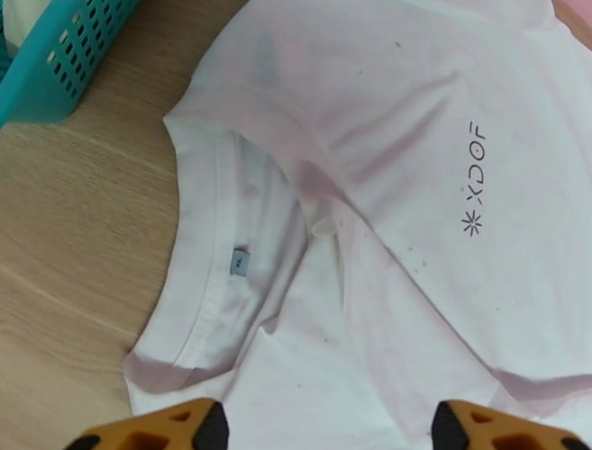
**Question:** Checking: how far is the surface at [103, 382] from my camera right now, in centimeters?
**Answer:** 18.7cm

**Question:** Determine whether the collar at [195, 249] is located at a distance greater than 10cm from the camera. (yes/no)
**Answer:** yes

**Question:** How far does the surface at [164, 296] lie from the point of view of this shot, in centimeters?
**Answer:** 19.7cm

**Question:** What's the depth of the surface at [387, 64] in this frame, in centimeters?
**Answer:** 22.5cm

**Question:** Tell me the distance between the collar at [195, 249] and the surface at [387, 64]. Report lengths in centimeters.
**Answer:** 16.4cm

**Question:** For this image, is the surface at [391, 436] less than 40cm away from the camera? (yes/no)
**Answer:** yes

